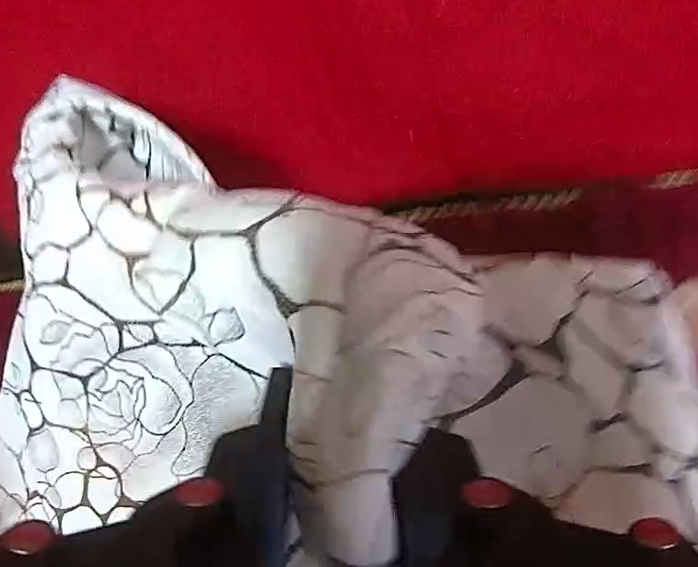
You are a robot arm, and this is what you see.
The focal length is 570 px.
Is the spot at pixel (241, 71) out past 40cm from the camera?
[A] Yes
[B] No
B
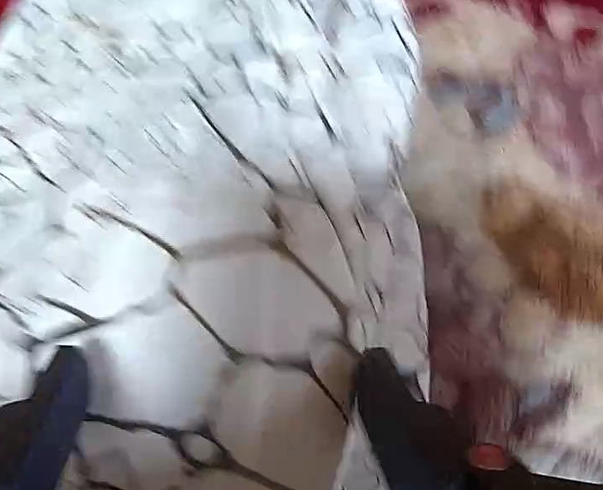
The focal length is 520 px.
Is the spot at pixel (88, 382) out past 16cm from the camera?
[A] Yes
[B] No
B
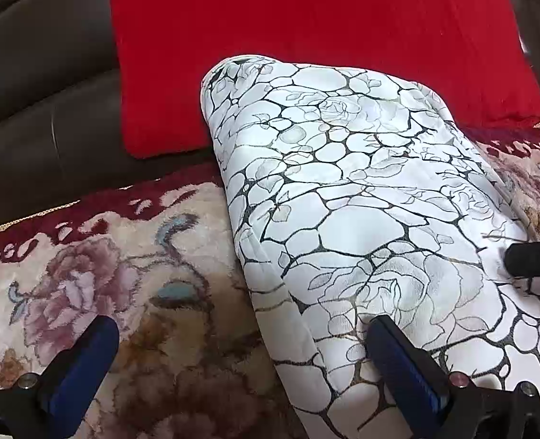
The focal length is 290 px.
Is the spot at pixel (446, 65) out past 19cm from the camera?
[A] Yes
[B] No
A
